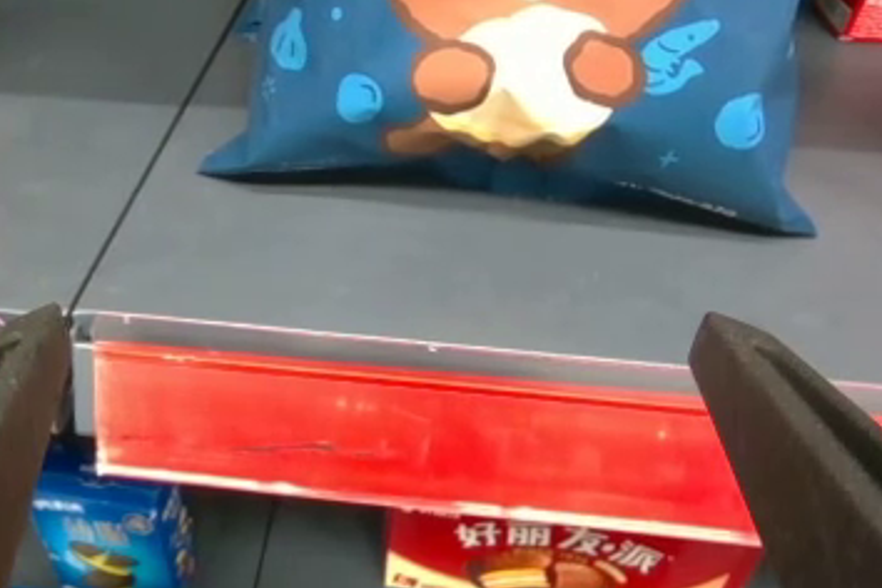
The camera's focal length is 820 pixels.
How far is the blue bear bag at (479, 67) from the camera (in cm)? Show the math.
True size ≈ 17.2 cm
Edges: (259, 64), (795, 73)
Size in the image = √((795 − 259)² + (73 − 64)²) = 536 px
Depth = focal length × true size ÷ size in the image = 820 × 17.2 ÷ 536 = 26.3 cm
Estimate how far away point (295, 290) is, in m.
0.26
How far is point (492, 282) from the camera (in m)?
0.26
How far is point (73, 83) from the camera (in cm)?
36.7
